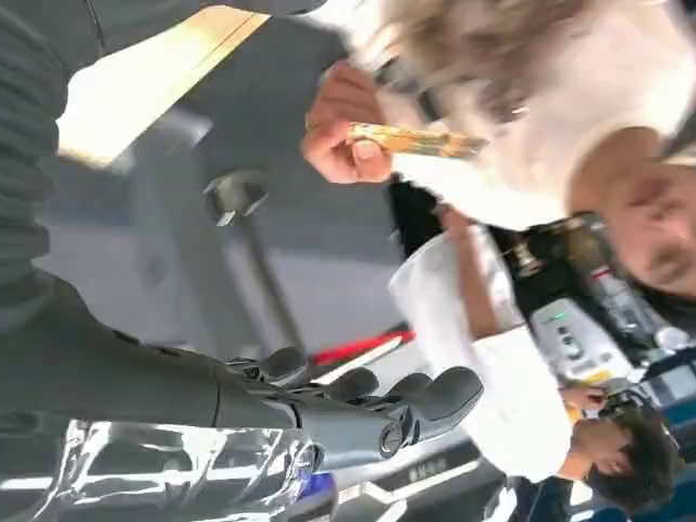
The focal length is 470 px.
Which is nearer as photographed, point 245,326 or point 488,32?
point 488,32

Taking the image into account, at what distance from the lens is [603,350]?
1.482 meters

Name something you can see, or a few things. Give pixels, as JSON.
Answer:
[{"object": "card", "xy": [414, 140]}]

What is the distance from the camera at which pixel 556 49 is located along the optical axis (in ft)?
2.324

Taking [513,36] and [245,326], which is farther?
[245,326]

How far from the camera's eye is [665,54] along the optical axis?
0.684 m

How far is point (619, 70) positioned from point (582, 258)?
1037 millimetres

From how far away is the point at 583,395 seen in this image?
1460 millimetres

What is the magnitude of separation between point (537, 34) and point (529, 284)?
1.078 meters

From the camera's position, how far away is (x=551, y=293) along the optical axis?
5.242 ft

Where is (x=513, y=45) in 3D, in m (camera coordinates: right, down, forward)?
(0.263, -0.342, 0.733)

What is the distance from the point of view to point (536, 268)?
1654 mm

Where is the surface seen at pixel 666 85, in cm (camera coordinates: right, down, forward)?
(47.9, -26.5, 68.7)

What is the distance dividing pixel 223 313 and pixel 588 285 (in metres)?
1.187

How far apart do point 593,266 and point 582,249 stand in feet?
0.241

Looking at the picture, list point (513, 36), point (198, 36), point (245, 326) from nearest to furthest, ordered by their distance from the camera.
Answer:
point (198, 36) → point (513, 36) → point (245, 326)

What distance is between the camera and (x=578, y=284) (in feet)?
5.168

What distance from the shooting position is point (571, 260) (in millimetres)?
1617
